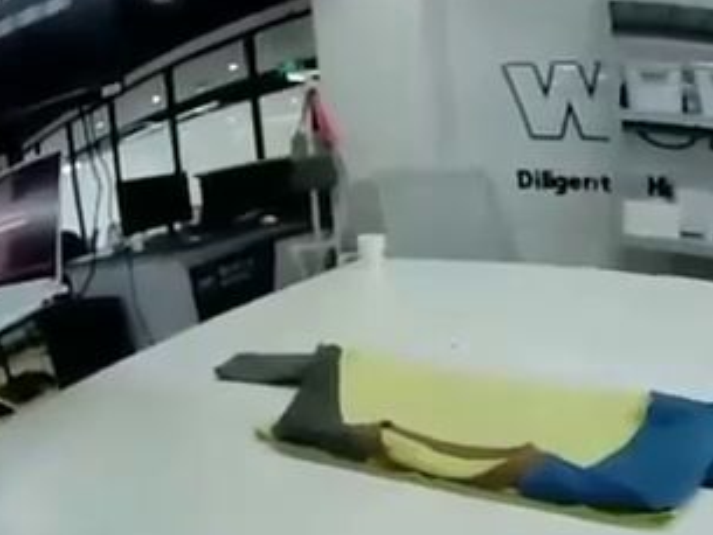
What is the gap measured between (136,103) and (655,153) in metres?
4.690

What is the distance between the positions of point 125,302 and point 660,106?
9.236ft

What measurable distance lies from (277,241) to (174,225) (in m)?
0.851

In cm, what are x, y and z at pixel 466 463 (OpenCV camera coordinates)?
(8.3, 14.4, 34.2)

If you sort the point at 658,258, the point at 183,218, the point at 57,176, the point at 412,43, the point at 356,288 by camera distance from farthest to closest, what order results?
the point at 183,218 → the point at 412,43 → the point at 658,258 → the point at 356,288 → the point at 57,176

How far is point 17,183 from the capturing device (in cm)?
73.9

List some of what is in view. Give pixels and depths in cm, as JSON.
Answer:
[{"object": "yellow template", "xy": [442, 461], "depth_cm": 35.0}]

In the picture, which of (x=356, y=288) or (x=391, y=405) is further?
(x=356, y=288)

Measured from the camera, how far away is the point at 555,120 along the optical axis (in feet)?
8.363

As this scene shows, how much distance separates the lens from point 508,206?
2761 millimetres

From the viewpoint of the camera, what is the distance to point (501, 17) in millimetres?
2564

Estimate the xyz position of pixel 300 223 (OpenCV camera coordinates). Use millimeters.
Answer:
(-324, -266, 2903)

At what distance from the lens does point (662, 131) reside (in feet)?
7.380

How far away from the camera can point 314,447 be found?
40.4cm

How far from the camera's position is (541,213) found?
267.5cm

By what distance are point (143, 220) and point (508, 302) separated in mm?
2617

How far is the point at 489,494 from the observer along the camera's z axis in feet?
1.063

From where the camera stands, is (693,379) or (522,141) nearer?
(693,379)
